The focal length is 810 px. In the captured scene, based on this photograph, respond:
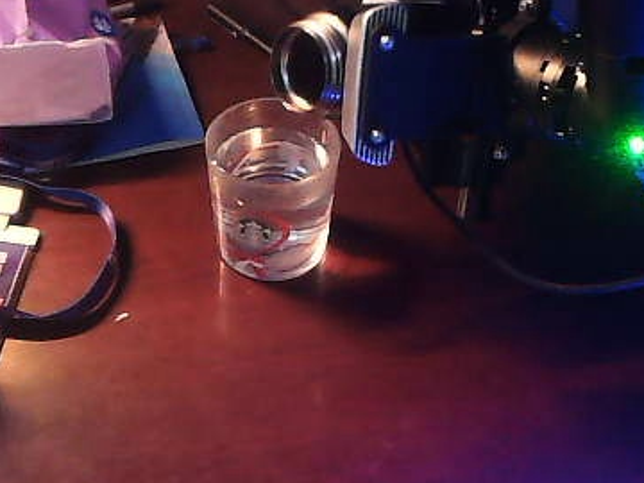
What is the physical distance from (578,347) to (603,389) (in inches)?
1.16

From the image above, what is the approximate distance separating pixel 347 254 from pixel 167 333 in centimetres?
13.0

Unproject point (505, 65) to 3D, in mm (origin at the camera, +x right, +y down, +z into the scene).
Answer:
(94, -90, 420)

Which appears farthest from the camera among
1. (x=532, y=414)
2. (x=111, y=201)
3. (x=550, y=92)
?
(x=111, y=201)

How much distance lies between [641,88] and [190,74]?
38.2 centimetres

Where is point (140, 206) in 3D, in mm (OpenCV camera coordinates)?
(-124, -24, 551)

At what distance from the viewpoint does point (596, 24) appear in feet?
1.168

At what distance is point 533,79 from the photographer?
409 millimetres

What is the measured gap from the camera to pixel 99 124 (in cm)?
58.8

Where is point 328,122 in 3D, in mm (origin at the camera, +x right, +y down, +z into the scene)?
(4, -71, 484)

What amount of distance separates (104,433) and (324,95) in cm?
21.9

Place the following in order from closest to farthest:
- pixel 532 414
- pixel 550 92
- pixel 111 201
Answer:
pixel 550 92 → pixel 532 414 → pixel 111 201

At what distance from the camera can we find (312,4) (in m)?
0.716

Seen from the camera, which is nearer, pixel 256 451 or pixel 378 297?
pixel 256 451

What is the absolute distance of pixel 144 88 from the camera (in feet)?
2.016

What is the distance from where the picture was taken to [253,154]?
0.487m

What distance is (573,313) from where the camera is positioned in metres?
0.517

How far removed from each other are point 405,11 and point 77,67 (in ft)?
0.818

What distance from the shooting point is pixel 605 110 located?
1.234 feet

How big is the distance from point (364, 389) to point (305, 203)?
4.46 inches

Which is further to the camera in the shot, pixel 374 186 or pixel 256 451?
pixel 374 186

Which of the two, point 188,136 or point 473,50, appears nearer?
point 473,50

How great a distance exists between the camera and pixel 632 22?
1.129 feet
